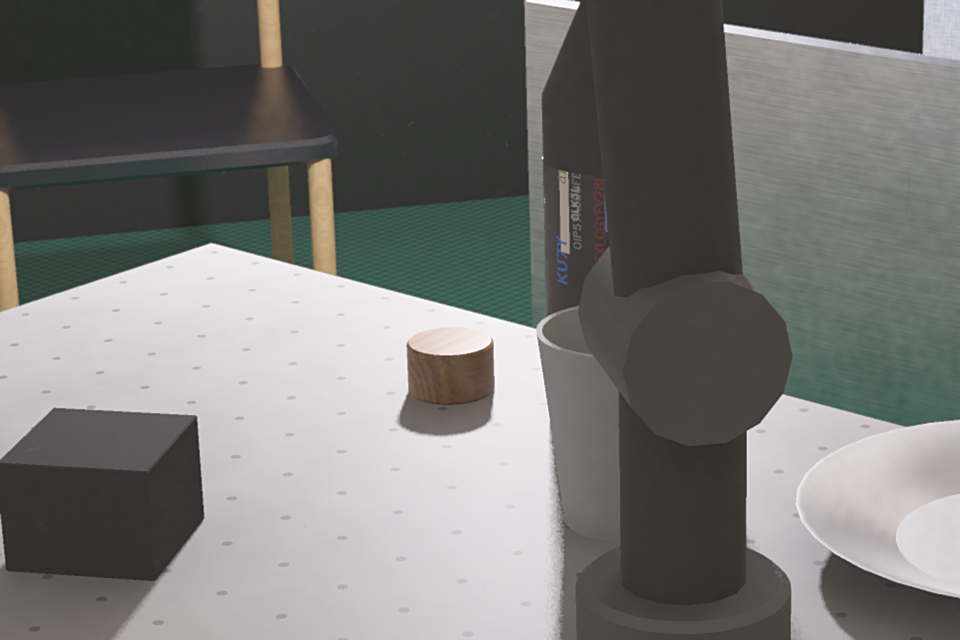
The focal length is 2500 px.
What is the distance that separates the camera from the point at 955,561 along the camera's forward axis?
1.213 m

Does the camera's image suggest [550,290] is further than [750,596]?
Yes

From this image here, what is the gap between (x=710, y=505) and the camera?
1.092m

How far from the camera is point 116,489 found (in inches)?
47.84

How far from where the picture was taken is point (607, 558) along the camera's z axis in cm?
115.5

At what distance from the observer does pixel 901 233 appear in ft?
5.873

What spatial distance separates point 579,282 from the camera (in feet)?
4.492

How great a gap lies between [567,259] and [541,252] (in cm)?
66.5

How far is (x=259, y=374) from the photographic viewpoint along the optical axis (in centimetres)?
150.2

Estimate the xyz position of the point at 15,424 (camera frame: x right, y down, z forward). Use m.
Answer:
(-0.267, 0.060, 1.435)

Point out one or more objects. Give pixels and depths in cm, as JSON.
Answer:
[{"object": "box", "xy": [101, 493], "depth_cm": 121.8}]

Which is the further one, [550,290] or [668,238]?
[550,290]

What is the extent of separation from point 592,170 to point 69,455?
0.322 m

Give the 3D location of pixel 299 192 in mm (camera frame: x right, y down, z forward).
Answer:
(-306, -216, 4241)

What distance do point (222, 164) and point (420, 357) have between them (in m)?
1.528

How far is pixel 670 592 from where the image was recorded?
1.105 meters

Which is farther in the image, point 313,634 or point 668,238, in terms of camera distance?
point 313,634

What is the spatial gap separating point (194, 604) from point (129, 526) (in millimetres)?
53
